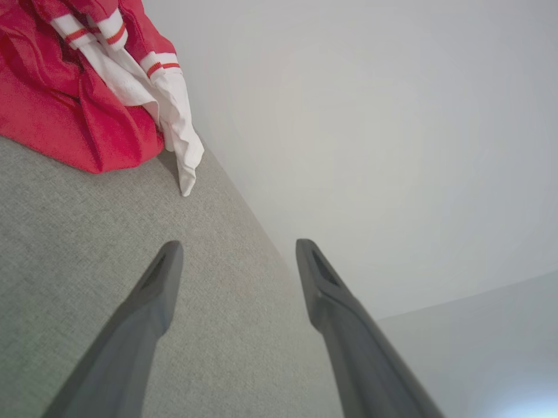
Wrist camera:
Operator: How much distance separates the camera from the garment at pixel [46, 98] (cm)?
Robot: 16.7 centimetres
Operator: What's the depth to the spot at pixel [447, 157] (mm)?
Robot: 605 millimetres
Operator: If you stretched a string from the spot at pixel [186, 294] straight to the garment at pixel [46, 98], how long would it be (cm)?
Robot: 17.0 centimetres
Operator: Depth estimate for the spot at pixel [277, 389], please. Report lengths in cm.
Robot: 28.3 centimetres
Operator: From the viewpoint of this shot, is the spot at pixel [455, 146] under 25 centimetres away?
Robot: no
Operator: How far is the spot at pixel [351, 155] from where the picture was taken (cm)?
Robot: 60.6 centimetres
